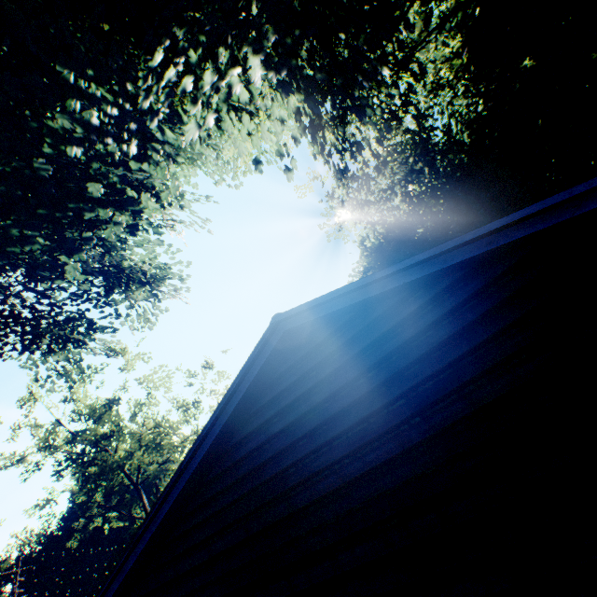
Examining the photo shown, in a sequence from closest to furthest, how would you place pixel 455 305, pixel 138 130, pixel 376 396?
pixel 455 305
pixel 376 396
pixel 138 130

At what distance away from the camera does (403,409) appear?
324 centimetres

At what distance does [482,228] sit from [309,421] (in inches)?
117

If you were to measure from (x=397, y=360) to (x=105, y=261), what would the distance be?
21.0m

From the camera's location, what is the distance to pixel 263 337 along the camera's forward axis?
4.02 m

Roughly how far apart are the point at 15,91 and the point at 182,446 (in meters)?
19.3

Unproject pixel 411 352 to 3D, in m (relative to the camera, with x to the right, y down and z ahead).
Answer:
(1.28, 0.60, 3.36)

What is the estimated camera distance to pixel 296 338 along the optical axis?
4.38 meters

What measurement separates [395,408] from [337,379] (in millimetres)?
804

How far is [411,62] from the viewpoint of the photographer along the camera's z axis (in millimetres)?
8430

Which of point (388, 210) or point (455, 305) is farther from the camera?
point (388, 210)

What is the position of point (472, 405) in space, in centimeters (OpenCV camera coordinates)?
(167, 102, 286)

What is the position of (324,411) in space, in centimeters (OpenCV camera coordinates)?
(33, 145, 382)

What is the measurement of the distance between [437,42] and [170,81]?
909 cm

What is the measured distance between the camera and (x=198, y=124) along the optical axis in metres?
4.89

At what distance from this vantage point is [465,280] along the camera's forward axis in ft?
10.6

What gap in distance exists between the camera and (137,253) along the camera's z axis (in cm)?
2209

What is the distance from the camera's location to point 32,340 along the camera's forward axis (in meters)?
17.2

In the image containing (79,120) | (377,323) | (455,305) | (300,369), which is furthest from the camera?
(79,120)

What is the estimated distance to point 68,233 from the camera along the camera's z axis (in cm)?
1669

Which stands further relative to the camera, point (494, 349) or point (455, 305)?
point (455, 305)

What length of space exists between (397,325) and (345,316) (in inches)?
28.8

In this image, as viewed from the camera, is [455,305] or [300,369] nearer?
[455,305]
